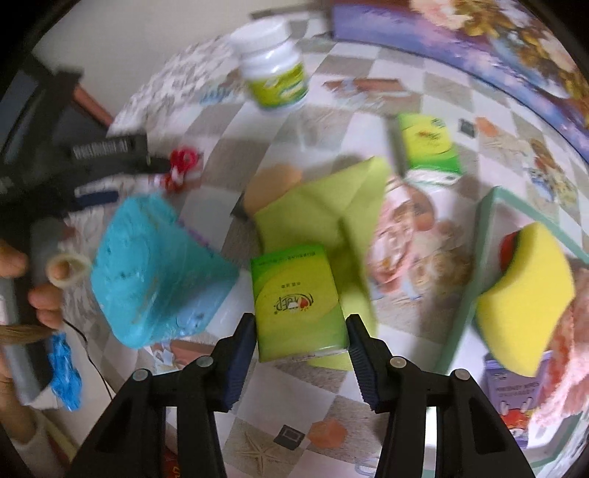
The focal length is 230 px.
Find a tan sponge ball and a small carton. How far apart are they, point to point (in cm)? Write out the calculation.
Tan sponge ball: at (272, 182), depth ≈ 16.3 cm
Small carton: at (431, 150), depth ≈ 14.1 cm
Difference across the image ≈ 12.7 cm
Depth difference = 16.3 - 14.1 = 2.2 cm
Distance = √(difference across the image² + depth difference²) = √(12.7² + 2.2²) = 12.9 cm
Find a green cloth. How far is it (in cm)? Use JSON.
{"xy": [331, 206], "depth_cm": 13.9}
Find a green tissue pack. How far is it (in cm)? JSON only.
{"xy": [296, 303], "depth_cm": 11.4}
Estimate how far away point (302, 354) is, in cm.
10.3
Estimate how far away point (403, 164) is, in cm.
16.8
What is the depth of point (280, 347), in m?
0.105
